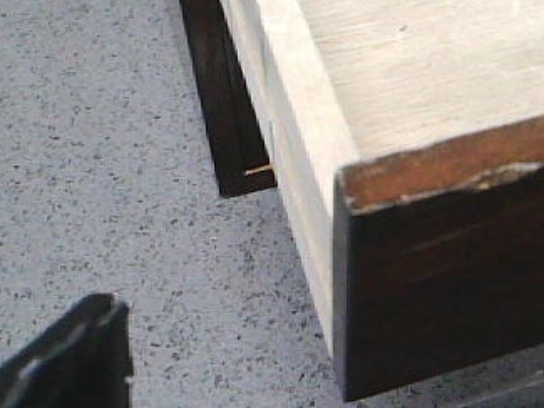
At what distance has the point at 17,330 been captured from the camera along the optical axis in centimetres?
33.2

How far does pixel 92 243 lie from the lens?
0.35 metres

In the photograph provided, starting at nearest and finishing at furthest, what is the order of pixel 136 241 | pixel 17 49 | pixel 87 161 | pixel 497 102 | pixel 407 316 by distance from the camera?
1. pixel 407 316
2. pixel 497 102
3. pixel 136 241
4. pixel 87 161
5. pixel 17 49

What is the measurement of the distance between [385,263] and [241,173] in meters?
0.21

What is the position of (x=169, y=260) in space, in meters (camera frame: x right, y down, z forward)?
(-0.041, 0.022, 0.345)

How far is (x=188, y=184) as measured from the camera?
1.204ft

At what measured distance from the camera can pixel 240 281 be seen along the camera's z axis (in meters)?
0.34

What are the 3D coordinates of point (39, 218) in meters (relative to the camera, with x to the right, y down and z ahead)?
(-0.097, 0.005, 0.363)

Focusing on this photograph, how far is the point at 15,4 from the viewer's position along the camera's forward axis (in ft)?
1.48

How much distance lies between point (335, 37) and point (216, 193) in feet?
0.43

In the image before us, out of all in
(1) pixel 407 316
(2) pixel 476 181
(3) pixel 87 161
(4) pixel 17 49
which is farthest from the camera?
(4) pixel 17 49

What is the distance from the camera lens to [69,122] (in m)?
0.40

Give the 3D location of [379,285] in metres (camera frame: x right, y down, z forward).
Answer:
(0.019, 0.014, 0.145)

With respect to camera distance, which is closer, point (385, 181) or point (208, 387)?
point (385, 181)

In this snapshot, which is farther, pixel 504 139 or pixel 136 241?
pixel 136 241

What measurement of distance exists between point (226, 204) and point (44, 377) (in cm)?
26.7

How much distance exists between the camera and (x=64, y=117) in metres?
0.40

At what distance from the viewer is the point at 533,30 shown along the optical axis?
246mm

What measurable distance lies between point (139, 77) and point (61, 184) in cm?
7.0

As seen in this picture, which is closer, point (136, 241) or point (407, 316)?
point (407, 316)

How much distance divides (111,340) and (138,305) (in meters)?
0.23

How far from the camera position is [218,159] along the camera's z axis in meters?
0.34

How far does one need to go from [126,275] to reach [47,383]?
25.4cm
